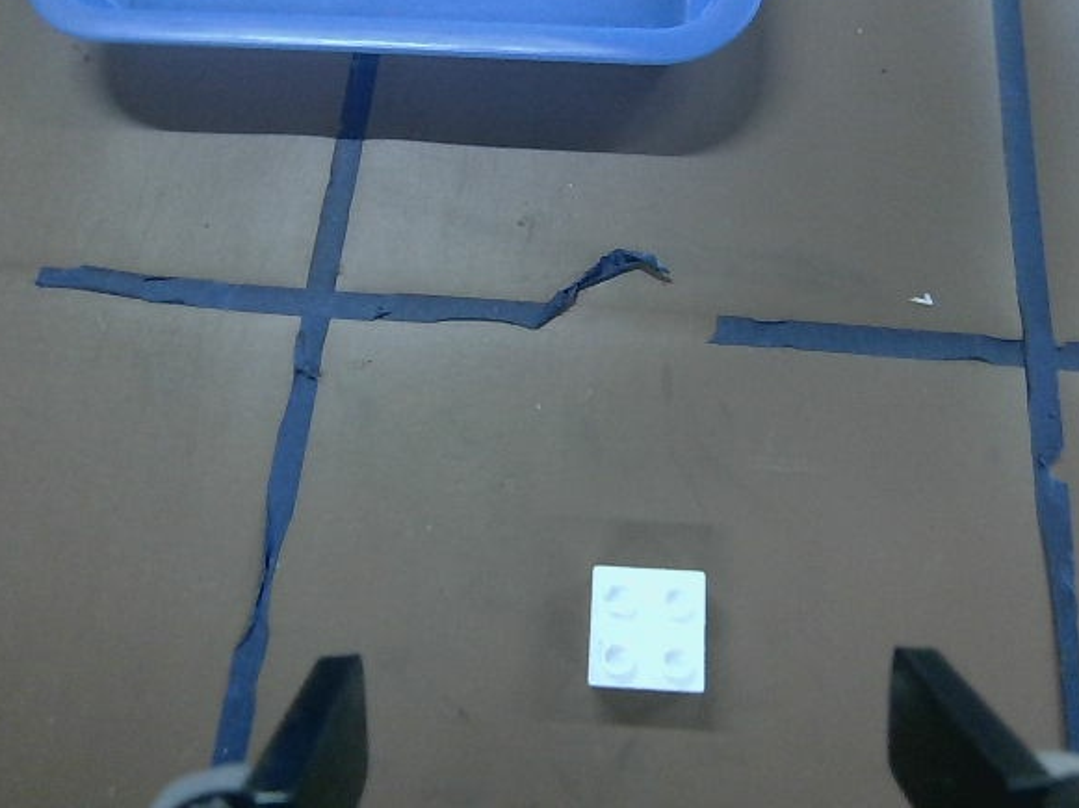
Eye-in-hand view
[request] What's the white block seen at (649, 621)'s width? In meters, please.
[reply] 0.031 m
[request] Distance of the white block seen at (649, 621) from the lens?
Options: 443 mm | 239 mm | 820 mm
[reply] 239 mm
